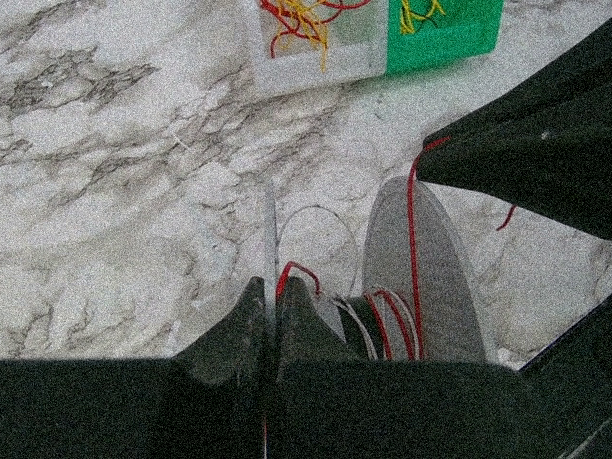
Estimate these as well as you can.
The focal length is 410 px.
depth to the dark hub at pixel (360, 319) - 19 centimetres
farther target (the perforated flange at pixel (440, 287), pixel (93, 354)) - Pixel (93, 354)
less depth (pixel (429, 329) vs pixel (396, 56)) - Pixel (429, 329)
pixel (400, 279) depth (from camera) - 19 centimetres
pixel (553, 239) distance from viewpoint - 38 centimetres
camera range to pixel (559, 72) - 13 centimetres
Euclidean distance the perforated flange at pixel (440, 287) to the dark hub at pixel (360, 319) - 5 centimetres
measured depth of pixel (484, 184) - 17 centimetres
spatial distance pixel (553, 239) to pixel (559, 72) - 30 centimetres
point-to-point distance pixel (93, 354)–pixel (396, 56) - 34 centimetres
